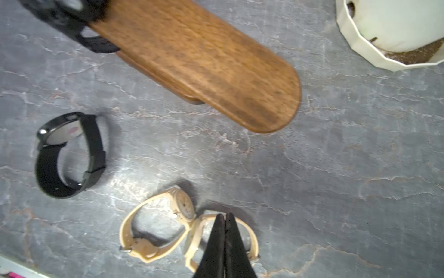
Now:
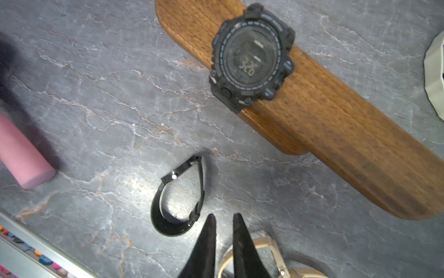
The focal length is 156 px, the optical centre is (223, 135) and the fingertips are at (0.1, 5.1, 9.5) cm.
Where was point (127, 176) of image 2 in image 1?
[22, 147]
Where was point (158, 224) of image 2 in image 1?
[49, 190]
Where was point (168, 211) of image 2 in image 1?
[71, 177]
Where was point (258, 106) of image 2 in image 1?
[99, 33]
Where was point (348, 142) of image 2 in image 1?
[189, 56]
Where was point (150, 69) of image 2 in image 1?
[37, 31]
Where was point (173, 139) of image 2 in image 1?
[70, 103]
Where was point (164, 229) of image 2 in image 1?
[58, 193]
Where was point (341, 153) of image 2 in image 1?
[185, 71]
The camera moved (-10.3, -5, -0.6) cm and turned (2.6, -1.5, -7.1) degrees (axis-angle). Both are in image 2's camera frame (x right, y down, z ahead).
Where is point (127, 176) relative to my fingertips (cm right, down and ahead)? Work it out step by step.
Match in image 1: (22, 147)
Lens distortion: small
Corrected for the turn = (22, 147) rotated by (-2.6, 1.5, 7.1) degrees = (32, 130)
Disparity in x = 32 − 127 = -95 px
Pixels from centre = 32 − 223 = -191 px
Depth = (focal length × move right − pixels from centre × move ahead) ÷ disparity = (156 × (-10.3) − (-191) × (-0.6)) ÷ (-95) = (-1606.8 − 114.6) ÷ (-95) = -1721.4 ÷ (-95) = 18.1 cm
Right of the camera ≈ -11.1 cm
Down from the camera ≈ 4.5 cm
Offset = (right, down, depth) − fingertips = (-11.1, 4.5, 18.1) − (0.1, 5.1, 9.5) = (-11.2, -0.6, 8.6) cm
Between the fingers? no
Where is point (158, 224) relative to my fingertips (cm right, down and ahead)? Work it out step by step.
Match in image 1: (49, 190)
Lens distortion: small
Corrected for the turn = (49, 190) rotated by (-2.6, 1.5, 7.1) degrees = (50, 175)
Disparity in x = 50 − 158 = -108 px
Pixels from centre = 50 − 223 = -173 px
Depth = (focal length × move right − pixels from centre × move ahead) ÷ disparity = (156 × (-10.3) − (-173) × (-0.6)) ÷ (-108) = (-1606.8 − 103.8) ÷ (-108) = -1710.6 ÷ (-108) = 15.8 cm
Right of the camera ≈ -6.6 cm
Down from the camera ≈ 8.5 cm
Offset = (right, down, depth) − fingertips = (-6.6, 8.5, 15.8) − (0.1, 5.1, 9.5) = (-6.7, 3.4, 6.3) cm
Between the fingers? no
